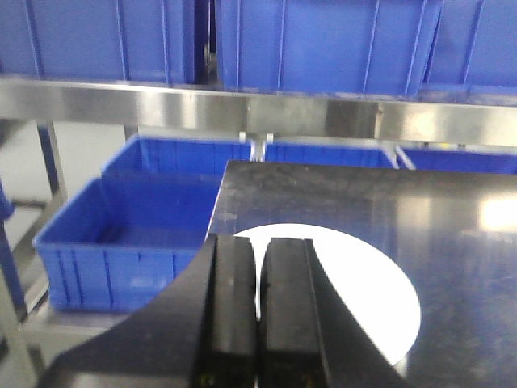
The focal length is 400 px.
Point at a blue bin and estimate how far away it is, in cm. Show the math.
Location: (356, 46)
Edge pixels: (217, 47), (430, 47)
Apparent size = 430 - 217 = 213 px
Actual size ~ 32.4 cm
Depth = focal length * actual size / apparent size = 400 * 32.4 / 213 = 60.8 cm
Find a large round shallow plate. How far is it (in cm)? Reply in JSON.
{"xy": [370, 283], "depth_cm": 34.7}
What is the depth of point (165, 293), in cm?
8.5
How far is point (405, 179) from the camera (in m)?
0.574
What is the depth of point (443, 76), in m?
0.719
